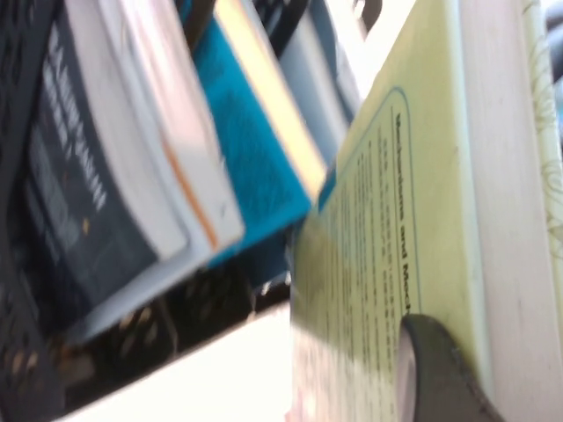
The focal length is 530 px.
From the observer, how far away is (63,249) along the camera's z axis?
1.055 feet

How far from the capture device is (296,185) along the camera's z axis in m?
0.318

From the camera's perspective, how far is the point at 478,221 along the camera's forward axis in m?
0.110

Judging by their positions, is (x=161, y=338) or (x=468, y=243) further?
(x=161, y=338)

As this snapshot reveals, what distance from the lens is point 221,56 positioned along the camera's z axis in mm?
325

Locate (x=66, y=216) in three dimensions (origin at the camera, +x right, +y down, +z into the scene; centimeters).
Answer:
(-12.1, -0.1, 30.7)

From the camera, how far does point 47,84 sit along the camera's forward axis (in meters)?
0.286

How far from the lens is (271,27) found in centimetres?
38.9

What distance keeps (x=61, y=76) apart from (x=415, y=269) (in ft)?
0.707

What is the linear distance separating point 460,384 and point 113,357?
0.355 metres

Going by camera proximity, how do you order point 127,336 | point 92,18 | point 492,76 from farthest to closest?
point 127,336 → point 92,18 → point 492,76

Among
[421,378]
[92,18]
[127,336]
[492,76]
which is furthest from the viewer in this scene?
[127,336]

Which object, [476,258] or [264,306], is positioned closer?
[476,258]

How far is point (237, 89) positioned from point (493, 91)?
0.226 metres

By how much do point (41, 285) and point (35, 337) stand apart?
35 millimetres

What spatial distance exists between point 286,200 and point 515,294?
0.744ft

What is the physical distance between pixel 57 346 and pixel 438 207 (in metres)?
0.317

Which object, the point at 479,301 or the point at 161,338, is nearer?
the point at 479,301

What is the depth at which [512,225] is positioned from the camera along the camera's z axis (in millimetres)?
108

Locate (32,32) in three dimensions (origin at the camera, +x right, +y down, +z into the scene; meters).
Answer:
(-0.127, -0.097, 0.278)

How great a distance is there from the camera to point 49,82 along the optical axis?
0.930 ft

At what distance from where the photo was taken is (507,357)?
3.94 inches

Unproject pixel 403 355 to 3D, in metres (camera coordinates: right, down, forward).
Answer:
(0.025, 0.027, 0.105)
